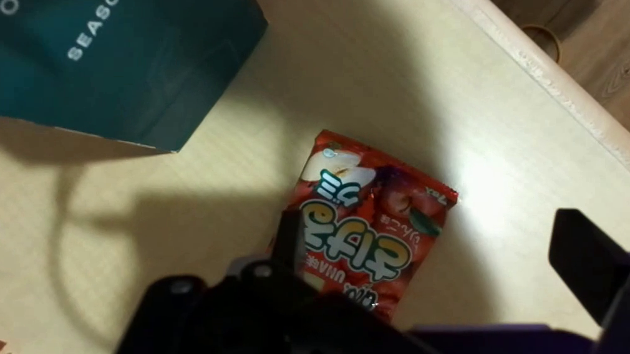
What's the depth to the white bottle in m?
not in this picture
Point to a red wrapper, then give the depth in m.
(365, 226), 0.289 metres
